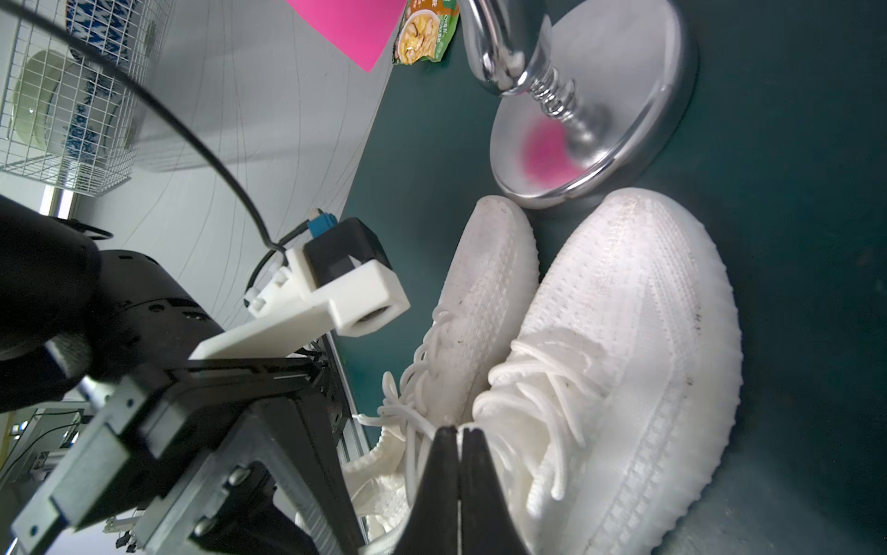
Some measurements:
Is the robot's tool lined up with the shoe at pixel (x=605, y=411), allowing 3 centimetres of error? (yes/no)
no
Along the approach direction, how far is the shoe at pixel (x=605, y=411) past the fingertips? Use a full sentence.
Projected onto the approach axis, the distance from the fingertips to the shoe at pixel (x=605, y=411) comes to 0.030 metres.
